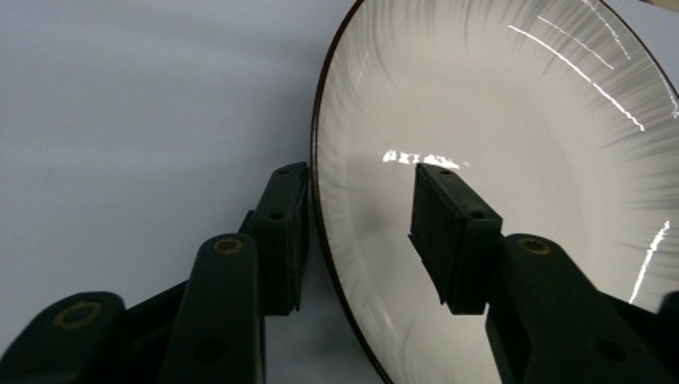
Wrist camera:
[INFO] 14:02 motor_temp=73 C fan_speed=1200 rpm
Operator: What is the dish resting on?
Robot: The dish is on a plain pale grey surface.
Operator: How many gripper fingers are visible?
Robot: Two gripper fingers are visible.
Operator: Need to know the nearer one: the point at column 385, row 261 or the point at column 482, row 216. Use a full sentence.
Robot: Comparing the point at column 385, row 261 and the point at column 482, row 216, the smaller distance from the camera belongs to the point at column 482, row 216.
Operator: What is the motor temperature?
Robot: The motor temperature is 73 C.
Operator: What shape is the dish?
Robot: The dish looks round.
